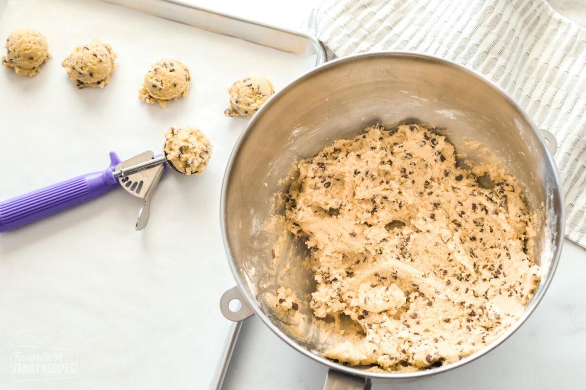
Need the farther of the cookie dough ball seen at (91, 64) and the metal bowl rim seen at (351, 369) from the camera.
cookie dough ball
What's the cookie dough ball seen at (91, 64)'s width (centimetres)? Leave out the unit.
3.7
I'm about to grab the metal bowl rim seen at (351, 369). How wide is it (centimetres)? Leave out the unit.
20.9
